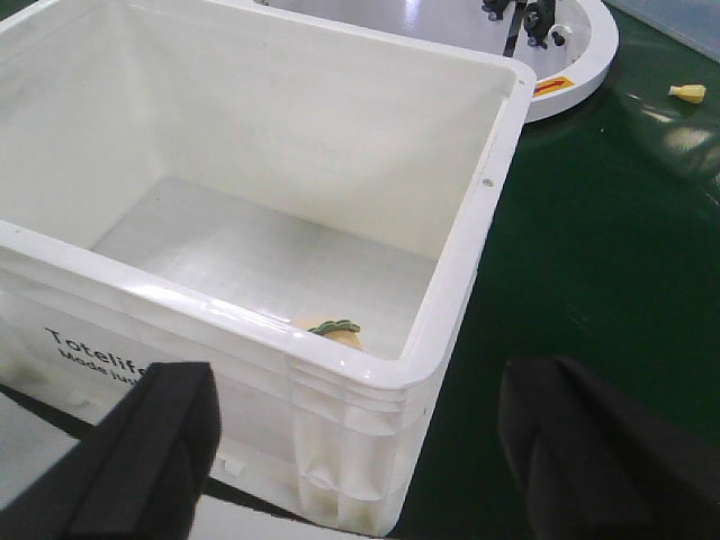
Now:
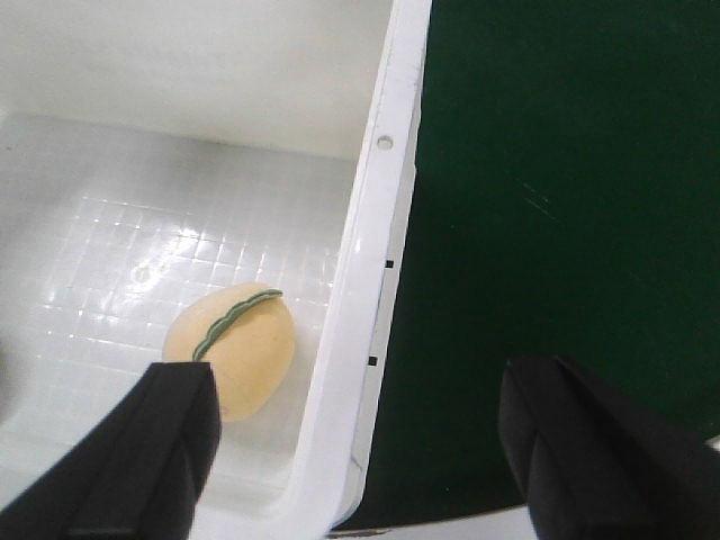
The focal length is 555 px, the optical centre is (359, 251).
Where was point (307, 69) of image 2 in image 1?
[411, 174]
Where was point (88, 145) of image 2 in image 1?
[218, 209]
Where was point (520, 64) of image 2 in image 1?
[570, 216]
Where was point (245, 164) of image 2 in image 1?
[338, 246]
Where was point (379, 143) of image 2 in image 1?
[483, 182]
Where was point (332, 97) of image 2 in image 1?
[423, 200]
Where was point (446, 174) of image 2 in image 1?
[501, 282]
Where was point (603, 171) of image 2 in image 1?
[635, 306]
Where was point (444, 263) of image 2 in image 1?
[492, 349]
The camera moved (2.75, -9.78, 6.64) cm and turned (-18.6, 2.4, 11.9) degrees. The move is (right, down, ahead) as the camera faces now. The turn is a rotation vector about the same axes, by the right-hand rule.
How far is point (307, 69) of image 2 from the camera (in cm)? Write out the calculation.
In image 1: (411, 174)
Lens distortion: small
With the camera's turn undone = (411, 174) rotated by (18.6, -2.4, -11.9) degrees = (353, -32)
Parallax in y = -32 − 69 = -101 px
Pixels from centre = -32 − 251 = -283 px
Depth = (focal length × move down − pixels from centre × move ahead) / parallax = (555 × (-9.78) − (-283) × 6.64) / (-101) = (-5427.9 − (-1879.12)) / (-101) = -3548.78 / (-101) = 35.1 cm
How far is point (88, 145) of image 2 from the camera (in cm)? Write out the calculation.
In image 1: (218, 209)
Lens distortion: small
With the camera's turn undone = (218, 209) rotated by (18.6, -2.4, -11.9) degrees = (156, 53)
Parallax in y = 53 − 145 = -92 px
Pixels from centre = 53 − 251 = -198 px
Depth = (focal length × move down − pixels from centre × move ahead) / parallax = (555 × (-9.78) − (-198) × 6.64) / (-92) = (-5427.9 − (-1314.72)) / (-92) = -4113.18 / (-92) = 44.7 cm
